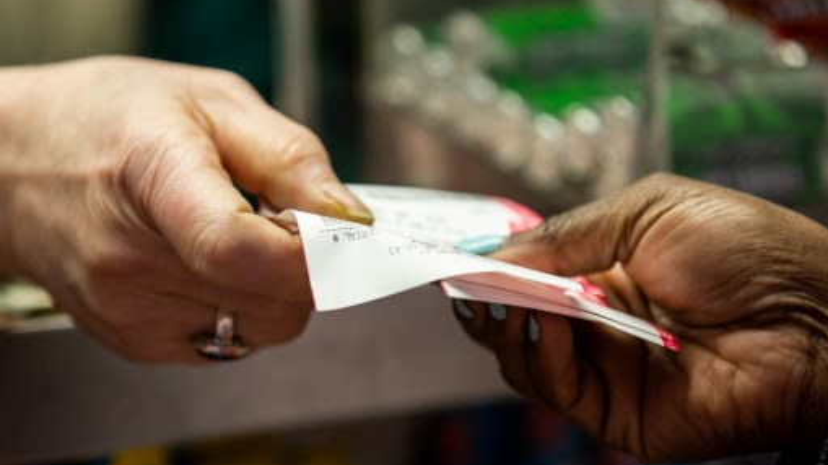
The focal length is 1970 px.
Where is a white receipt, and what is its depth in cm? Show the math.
Pixel: (438, 260)
Opposite edges: (298, 225), (675, 342)
Size in the image = sqrt((675 - 298)**2 + (342 - 225)**2) = 395 px
Actual size ~ 11.5 cm
Distance = focal length * actual size / size in the image = 1970 * 11.5 / 395 = 57.4 cm
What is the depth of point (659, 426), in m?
0.644
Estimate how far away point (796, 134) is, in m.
0.818
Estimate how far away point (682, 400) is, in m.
0.636
